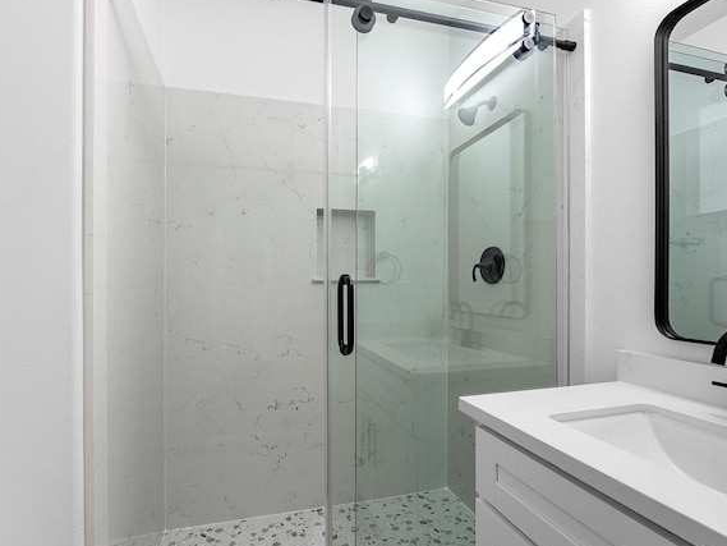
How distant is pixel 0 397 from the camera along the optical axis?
0.99m

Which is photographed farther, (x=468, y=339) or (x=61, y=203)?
(x=468, y=339)

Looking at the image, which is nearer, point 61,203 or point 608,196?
point 61,203

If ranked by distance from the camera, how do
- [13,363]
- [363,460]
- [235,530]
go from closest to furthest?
[13,363], [363,460], [235,530]

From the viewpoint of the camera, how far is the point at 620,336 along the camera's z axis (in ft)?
4.53

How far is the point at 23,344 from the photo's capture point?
3.28 feet

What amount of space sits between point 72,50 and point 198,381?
148 centimetres

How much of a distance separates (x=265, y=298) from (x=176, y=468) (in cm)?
90

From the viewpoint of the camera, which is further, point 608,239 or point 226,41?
point 226,41

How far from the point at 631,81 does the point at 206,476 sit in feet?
7.66

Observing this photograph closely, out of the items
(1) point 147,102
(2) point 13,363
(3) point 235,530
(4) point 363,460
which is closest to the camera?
(2) point 13,363

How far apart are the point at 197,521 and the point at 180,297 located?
3.53 ft

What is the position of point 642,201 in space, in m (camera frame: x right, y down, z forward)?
(0.84, -0.21, 1.32)

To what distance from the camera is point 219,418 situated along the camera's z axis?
2.09 metres

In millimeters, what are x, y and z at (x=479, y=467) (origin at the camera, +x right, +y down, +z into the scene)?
(274, 458, 1021)

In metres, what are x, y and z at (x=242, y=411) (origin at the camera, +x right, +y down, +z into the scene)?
(-0.60, 0.68, 2.12)

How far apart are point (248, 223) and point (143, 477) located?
1.16 m

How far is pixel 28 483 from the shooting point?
1.00 m

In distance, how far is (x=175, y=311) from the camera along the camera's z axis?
203cm

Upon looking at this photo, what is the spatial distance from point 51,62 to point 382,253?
3.22ft

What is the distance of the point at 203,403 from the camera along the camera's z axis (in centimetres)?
207

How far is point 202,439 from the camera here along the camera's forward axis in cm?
206

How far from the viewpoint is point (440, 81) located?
148 centimetres
